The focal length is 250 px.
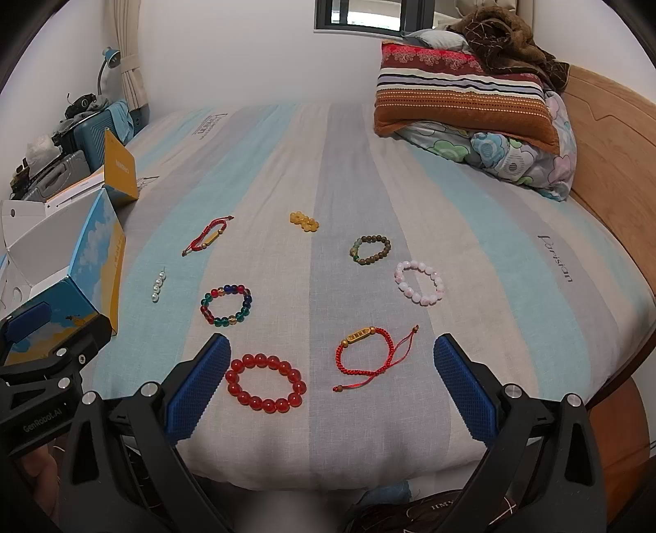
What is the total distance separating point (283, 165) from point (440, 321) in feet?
1.684

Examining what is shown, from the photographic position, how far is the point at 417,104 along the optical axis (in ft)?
2.216

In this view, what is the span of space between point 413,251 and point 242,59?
123.5 cm

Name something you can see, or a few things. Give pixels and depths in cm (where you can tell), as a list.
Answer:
- striped bed (471, 204): 50.7 cm
- brown blanket (504, 37)
- red string bracelet (371, 356)
- round red bead bracelet (265, 383)

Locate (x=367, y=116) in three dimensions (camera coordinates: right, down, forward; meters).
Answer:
(0.142, -0.648, 0.940)

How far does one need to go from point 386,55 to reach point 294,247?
0.903 metres

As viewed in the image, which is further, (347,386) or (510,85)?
(510,85)

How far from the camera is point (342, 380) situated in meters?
0.239

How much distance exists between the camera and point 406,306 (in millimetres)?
306

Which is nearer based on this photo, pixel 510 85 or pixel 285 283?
pixel 285 283

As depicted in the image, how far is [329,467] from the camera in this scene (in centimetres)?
17.7

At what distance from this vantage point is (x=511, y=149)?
57.4 cm

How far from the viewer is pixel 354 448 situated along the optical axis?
7.51 inches

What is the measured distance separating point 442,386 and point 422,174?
0.547 metres

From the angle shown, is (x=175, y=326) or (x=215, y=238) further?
(x=215, y=238)

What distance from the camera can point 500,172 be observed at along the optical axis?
643 mm

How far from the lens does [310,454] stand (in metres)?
0.185

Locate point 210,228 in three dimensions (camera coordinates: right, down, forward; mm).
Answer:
(-208, -64, 384)
